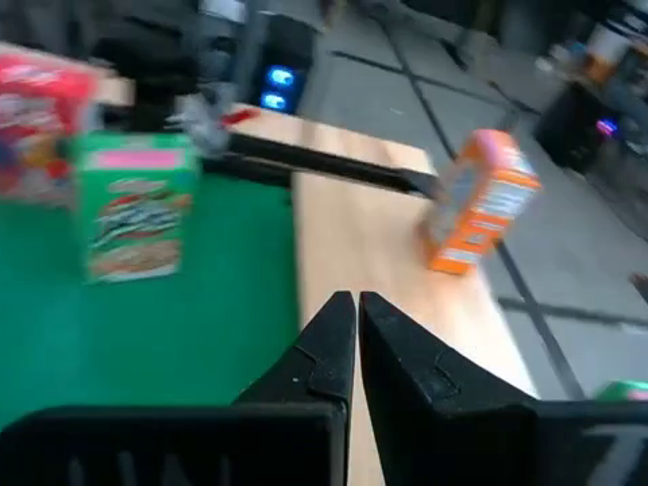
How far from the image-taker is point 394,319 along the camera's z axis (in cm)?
8.8

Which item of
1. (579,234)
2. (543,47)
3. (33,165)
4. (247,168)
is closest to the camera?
(33,165)

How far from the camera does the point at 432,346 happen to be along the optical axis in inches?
3.00

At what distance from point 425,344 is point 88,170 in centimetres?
27.1

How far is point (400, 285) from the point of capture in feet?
1.328

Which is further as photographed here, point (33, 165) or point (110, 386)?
point (33, 165)

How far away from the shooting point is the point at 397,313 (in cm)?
9.1

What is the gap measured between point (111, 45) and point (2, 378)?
29.3 cm

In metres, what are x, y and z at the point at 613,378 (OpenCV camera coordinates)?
(1.100, 0.515, 1.670)

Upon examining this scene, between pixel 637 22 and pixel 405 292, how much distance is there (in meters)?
3.913

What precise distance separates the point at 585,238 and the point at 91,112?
8.541ft

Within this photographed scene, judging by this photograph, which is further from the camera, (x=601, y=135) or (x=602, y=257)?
(x=601, y=135)

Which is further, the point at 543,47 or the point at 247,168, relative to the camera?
the point at 543,47

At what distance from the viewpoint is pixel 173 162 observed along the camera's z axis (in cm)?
30.7

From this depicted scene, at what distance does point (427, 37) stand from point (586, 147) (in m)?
2.223

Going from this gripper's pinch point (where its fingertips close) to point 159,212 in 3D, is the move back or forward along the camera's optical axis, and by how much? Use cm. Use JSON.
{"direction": "forward", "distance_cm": 22.0}

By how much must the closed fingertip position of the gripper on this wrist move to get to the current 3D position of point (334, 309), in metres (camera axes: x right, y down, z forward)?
(-0.008, -0.004, -0.016)

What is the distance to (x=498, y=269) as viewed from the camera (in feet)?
6.469

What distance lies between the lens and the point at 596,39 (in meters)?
3.599

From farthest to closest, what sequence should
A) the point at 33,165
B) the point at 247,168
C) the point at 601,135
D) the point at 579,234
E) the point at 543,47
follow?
1. the point at 543,47
2. the point at 601,135
3. the point at 579,234
4. the point at 247,168
5. the point at 33,165

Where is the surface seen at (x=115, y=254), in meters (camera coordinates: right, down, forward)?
(-0.163, 0.009, 0.343)

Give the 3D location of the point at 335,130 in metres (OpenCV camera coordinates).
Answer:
(0.017, -0.173, 0.677)

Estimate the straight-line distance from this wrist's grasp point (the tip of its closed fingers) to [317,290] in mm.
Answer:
262

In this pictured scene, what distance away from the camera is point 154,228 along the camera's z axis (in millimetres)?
340

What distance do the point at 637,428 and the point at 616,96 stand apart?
361.8cm

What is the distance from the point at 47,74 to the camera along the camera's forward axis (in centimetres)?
33.4

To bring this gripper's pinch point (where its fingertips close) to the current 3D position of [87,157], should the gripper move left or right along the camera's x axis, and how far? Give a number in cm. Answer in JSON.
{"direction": "left", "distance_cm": 16.3}
